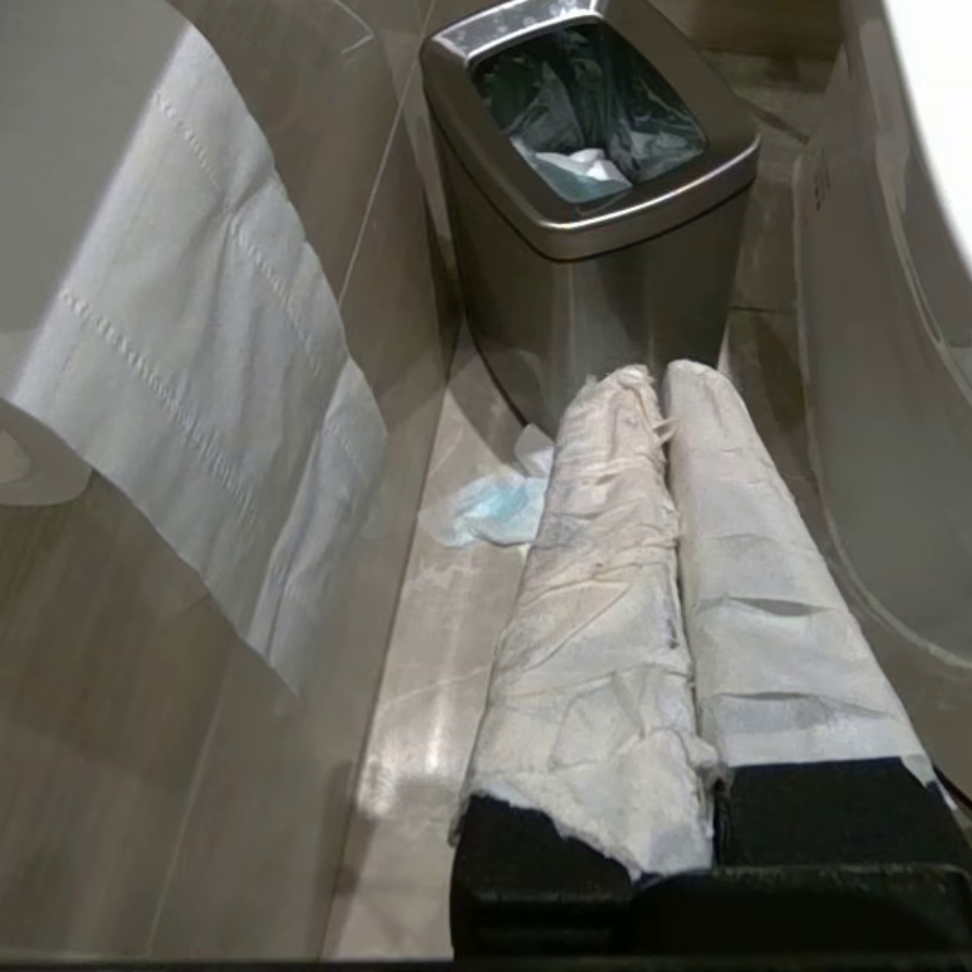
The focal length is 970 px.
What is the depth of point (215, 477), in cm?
24.2
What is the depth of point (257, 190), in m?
0.25
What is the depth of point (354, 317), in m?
0.64
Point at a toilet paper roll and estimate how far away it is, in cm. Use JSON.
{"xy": [41, 256], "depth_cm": 18.4}
